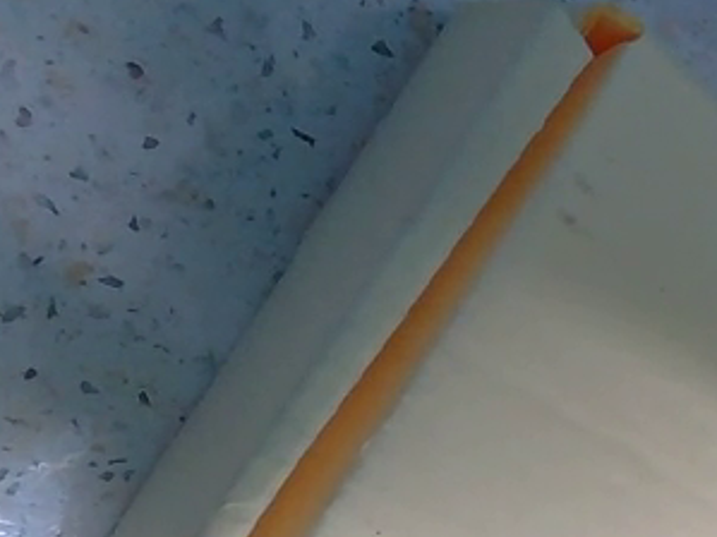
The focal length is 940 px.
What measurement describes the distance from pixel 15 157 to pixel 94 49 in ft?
0.052

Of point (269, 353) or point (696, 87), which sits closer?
point (696, 87)

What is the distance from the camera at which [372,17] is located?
124mm

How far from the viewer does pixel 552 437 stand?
0.098 meters

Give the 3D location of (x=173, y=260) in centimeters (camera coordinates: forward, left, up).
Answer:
(12.6, 2.3, 0.1)

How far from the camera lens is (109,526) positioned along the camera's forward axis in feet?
0.438

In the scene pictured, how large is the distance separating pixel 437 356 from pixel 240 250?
4.3 cm

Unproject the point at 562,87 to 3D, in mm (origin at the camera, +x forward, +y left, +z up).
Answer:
(94, -21, 18)

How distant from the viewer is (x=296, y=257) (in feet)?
0.421

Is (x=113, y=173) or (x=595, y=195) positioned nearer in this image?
(x=595, y=195)

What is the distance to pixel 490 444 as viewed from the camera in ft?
0.317

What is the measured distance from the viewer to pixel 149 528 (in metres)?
0.120

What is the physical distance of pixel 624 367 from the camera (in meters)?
0.098

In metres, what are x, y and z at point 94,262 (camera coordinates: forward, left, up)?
(0.125, 0.033, 0.000)

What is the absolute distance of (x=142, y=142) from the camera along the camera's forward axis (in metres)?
0.122

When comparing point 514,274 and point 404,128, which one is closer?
point 514,274

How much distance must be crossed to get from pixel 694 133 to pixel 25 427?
0.300 feet

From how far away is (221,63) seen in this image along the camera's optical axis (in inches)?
4.80

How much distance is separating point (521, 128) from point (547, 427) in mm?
31
